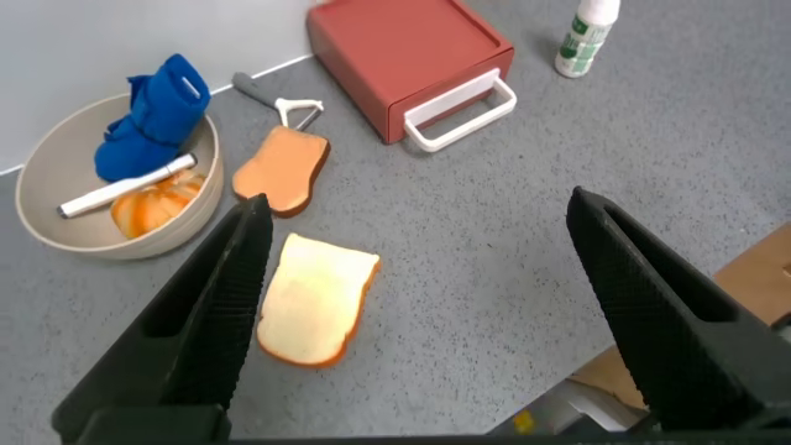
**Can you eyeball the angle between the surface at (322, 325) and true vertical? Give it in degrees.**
89

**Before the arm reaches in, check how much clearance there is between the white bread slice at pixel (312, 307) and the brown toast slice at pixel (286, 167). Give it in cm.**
2.7

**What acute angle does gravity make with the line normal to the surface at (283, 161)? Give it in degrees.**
2

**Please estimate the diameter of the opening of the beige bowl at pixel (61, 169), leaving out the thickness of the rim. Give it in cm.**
18.5

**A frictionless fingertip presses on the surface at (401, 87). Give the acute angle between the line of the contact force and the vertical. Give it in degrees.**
13

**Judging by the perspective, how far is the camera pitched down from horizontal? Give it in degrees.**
63

